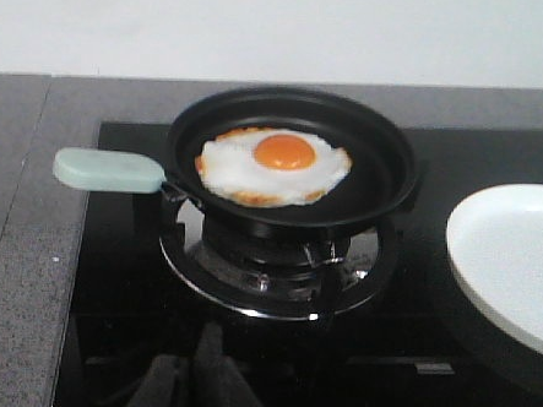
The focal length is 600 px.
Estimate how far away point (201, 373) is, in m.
0.116
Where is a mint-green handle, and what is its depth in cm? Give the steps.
Position in the image: (88, 169)
Endpoints: (53, 166), (164, 176)
Size in pixels = √((164 − 53)² + (176 − 166)²) = 111 px
True size ≈ 6.4 cm
Depth = focal length × true size / size in pixels = 600 × 6.4 / 111 = 34.6 cm
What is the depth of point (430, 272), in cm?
43.9
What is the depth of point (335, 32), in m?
0.636
